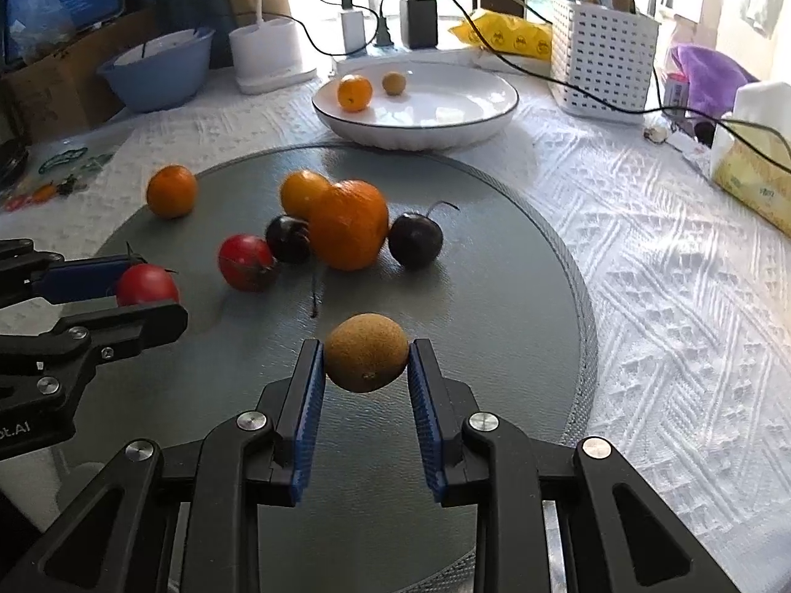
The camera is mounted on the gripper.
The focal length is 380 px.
### Looking at the small brown kiwi-like fruit seen at (365, 353), how wide is it? (Unit: mm)
26 mm.

### Tell me the distance from the viewpoint to the small brown kiwi-like fruit seen at (365, 353). (Unit: mm)
110 mm.

